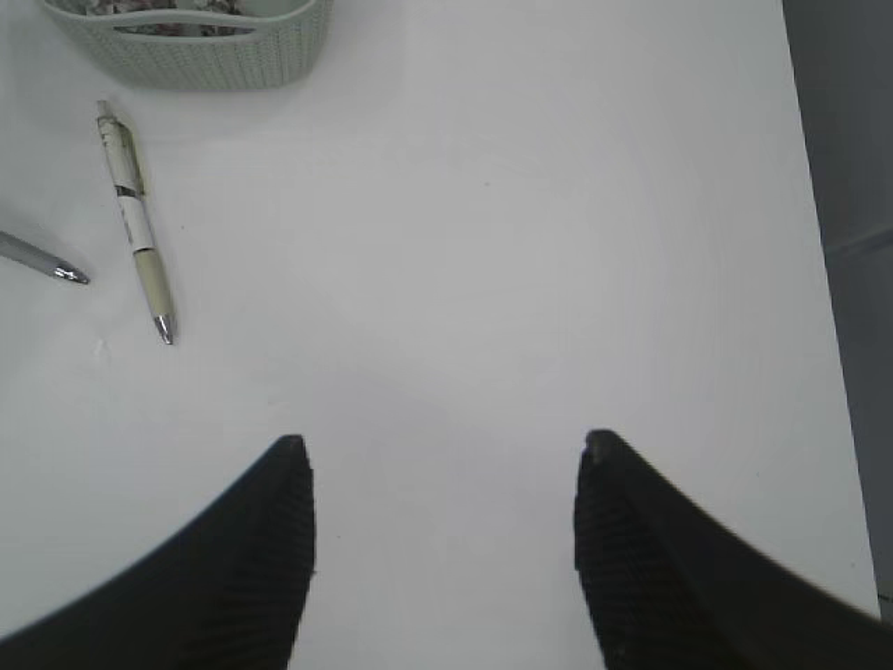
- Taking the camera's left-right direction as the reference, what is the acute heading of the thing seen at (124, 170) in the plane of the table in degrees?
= 73
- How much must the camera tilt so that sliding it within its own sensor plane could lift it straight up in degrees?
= 79
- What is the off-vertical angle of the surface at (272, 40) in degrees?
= 9
